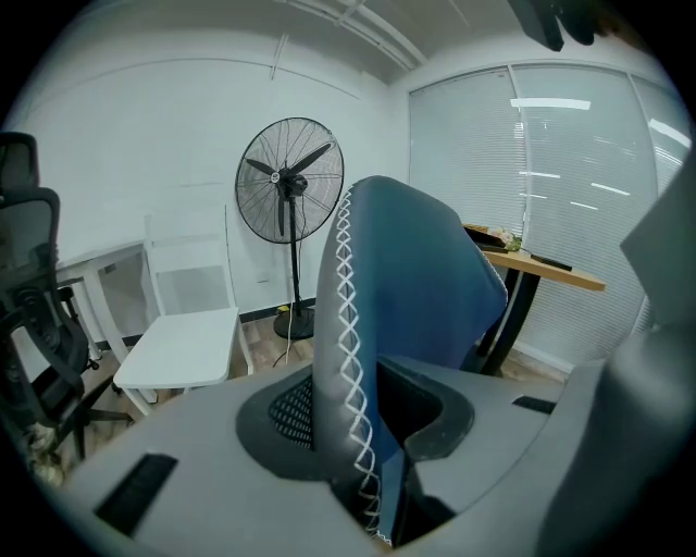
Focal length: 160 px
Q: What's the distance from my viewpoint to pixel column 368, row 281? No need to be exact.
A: From the viewpoint of this photo, pixel column 368, row 281 is 9 cm away.
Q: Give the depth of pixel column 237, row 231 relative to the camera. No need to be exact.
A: Pixel column 237, row 231 is at a depth of 101 cm.
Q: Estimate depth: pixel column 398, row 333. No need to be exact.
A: The photo places pixel column 398, row 333 at a depth of 12 cm.
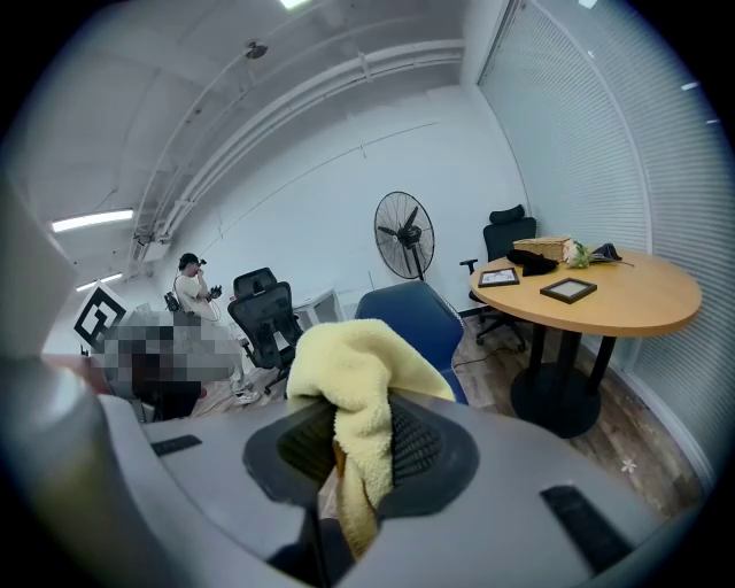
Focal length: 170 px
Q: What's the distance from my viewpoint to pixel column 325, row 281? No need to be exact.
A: From the viewpoint of this photo, pixel column 325, row 281 is 204 cm away.
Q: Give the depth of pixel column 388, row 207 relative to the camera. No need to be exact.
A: Pixel column 388, row 207 is at a depth of 144 cm.
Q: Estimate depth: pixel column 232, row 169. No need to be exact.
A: The photo places pixel column 232, row 169 at a depth of 183 cm.
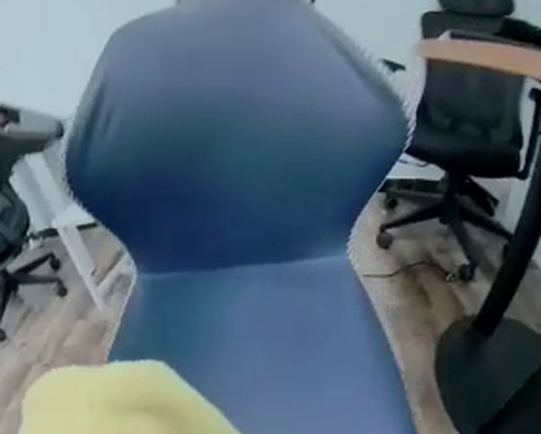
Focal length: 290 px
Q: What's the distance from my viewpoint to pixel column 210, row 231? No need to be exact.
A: From the viewpoint of this photo, pixel column 210, row 231 is 46 cm away.
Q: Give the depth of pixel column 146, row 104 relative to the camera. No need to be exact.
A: Pixel column 146, row 104 is at a depth of 38 cm.
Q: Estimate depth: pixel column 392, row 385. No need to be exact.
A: The photo places pixel column 392, row 385 at a depth of 31 cm.
